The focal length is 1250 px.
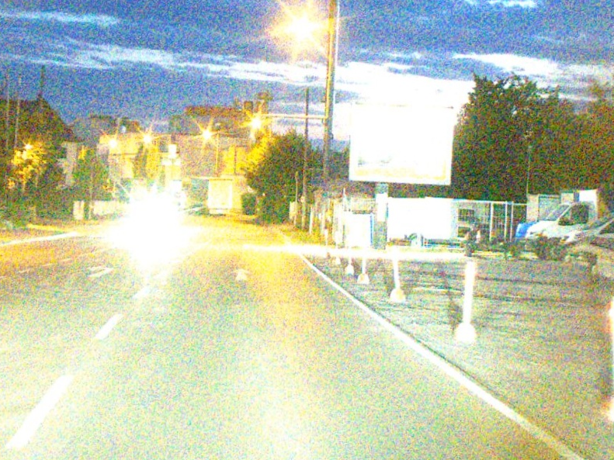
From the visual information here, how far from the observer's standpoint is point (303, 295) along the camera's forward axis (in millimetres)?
21077

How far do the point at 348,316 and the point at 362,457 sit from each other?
9485mm

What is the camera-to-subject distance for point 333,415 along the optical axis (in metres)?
9.13

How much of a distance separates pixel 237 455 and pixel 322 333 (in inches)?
294

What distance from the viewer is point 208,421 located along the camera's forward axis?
872 centimetres

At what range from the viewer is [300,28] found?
6293cm

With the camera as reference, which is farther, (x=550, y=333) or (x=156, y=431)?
(x=550, y=333)

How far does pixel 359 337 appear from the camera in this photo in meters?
14.5

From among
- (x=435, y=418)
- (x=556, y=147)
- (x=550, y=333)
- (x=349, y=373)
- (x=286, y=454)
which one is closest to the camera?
(x=286, y=454)

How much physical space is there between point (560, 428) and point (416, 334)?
19.8 feet

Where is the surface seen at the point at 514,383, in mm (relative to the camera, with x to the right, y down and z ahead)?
(1834, 1298, 11351)

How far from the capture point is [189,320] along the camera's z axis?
16081 millimetres

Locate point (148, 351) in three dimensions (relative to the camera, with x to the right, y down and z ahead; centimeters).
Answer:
(-160, 117, 1264)

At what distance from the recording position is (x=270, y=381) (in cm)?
1065

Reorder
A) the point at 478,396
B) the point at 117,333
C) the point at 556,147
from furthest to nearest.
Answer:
the point at 556,147
the point at 117,333
the point at 478,396

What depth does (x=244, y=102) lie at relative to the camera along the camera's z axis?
205 ft

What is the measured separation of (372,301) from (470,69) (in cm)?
5975

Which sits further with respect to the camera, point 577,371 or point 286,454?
point 577,371

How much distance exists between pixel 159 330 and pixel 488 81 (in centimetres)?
6584

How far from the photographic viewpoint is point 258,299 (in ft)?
64.1

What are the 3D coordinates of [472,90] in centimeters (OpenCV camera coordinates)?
(1042, -843, 8011)

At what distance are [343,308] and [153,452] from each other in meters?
10.9

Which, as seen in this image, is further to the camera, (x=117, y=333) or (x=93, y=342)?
(x=117, y=333)
